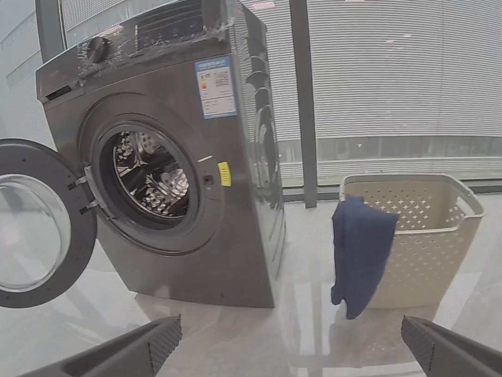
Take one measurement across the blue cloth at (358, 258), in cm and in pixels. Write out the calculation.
Actual size ≈ 11.9 cm
Opposite edges: (334, 253), (385, 265)
Size in pixels = √((385 - 334)² + (265 - 253)²) = 52 px
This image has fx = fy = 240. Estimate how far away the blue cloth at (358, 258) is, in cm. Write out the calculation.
Distance from the camera = focal length × actual size / size in pixels = 240 × 11.9 / 52 = 54.9 cm
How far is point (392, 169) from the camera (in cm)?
127.4
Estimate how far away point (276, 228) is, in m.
0.758
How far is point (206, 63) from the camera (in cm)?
38.9
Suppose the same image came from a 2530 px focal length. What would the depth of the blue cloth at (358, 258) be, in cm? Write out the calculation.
Distance from the camera = focal length × actual size / size in pixels = 2530 × 11.9 / 52 = 579.0 cm
